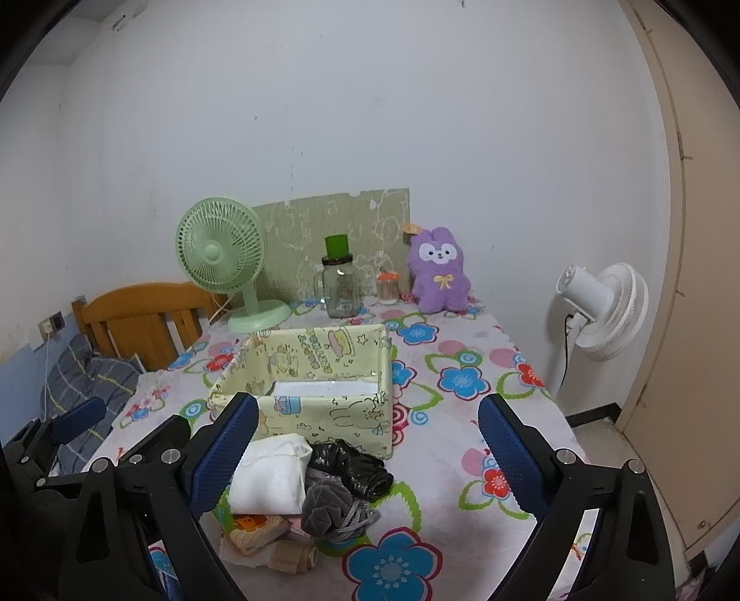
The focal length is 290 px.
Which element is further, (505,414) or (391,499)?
(391,499)

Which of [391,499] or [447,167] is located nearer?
[391,499]

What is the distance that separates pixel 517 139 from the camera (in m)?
0.588

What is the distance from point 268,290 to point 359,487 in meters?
0.676

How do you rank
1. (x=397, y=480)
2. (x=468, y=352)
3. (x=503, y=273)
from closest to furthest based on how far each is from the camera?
(x=397, y=480), (x=468, y=352), (x=503, y=273)

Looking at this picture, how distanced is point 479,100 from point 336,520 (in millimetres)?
888

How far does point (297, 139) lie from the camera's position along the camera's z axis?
622mm

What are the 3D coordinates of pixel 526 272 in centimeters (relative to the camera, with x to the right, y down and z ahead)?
(46.6, -13.1, 74.2)

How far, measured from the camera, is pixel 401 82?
54.5 centimetres

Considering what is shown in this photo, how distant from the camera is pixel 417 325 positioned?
1.960 ft

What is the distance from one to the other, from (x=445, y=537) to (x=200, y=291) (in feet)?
2.807

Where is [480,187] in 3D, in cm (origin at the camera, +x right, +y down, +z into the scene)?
(29.8, -34.1, 65.7)

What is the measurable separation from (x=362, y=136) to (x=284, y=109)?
0.750 feet

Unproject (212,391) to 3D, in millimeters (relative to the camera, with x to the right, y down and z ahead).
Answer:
(-172, 83, 274)

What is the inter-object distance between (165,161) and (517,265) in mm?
1120

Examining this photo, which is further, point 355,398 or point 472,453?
point 472,453

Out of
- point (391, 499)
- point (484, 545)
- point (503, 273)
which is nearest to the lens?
point (484, 545)

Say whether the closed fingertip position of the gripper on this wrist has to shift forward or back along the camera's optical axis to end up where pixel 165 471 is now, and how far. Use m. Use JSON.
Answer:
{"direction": "back", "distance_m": 0.074}

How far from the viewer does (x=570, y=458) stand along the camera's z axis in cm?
6.1

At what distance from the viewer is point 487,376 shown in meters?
0.410

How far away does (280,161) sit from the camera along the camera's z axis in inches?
25.44

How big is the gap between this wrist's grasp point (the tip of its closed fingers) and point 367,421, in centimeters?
15.3

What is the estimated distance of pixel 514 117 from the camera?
1.838 ft

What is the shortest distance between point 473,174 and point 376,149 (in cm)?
26.1

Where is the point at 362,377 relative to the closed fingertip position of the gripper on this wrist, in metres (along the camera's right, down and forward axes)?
(-0.009, 0.053, 0.286)

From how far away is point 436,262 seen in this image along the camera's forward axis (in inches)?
25.01

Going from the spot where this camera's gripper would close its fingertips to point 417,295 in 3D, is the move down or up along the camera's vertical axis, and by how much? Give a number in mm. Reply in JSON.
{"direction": "up", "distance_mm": 86}
